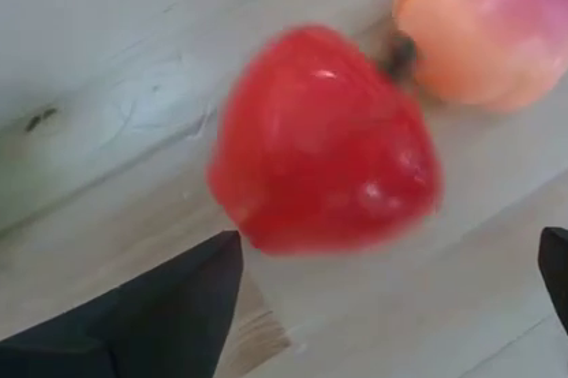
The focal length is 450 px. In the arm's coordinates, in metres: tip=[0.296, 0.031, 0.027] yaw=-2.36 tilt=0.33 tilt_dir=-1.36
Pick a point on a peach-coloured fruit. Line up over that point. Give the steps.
Peach-coloured fruit: pixel (497, 14)
Going straight down, the gripper lands at: (385, 239)
Error right in the image ≈ 0.029 m
Error up in the image ≈ 0.057 m
Image right, in the arm's axes = (cos(yaw), sin(yaw)) = (cos(-2.36), sin(-2.36)) = (-0.710, -0.704)
Image up, in the arm's axes = (-sin(yaw), cos(yaw)) = (0.704, -0.710)
Move = error right · image right + error up · image up = 0.029 · (-0.710, -0.704) + 0.057 · (0.704, -0.710) = (0.020, -0.061) m
Goal = tip + move = (0.296, 0.031) + (0.020, -0.061) = (0.316, -0.030) m
Length of the move = √(0.020² + (-0.061)²) = 0.064 m
Lined up to begin with (within 0.02 m)? 0.064 ≥ 0.02, so no
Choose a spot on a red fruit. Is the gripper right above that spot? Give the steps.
Red fruit: pixel (322, 146)
Going straight down, the gripper lands at: (385, 239)
Error right in the image ≈ -0.016 m
Error up in the image ≈ 0.023 m
Image right, in the arm's axes = (cos(yaw), sin(yaw)) = (cos(-2.36), sin(-2.36)) = (-0.710, -0.704)
Image up, in the arm's axes = (-sin(yaw), cos(yaw)) = (0.704, -0.710)
Move = error right · image right + error up · image up = -0.016 · (-0.710, -0.704) + 0.023 · (0.704, -0.710) = (0.028, -0.005) m
Goal = tip + move = (0.296, 0.031) + (0.028, -0.005) = (0.324, 0.026) m
Length of the move = √(0.028² + (-0.005)²) = 0.028 m
Lined up (within 0.02 m)? 0.028 ≥ 0.02, so no
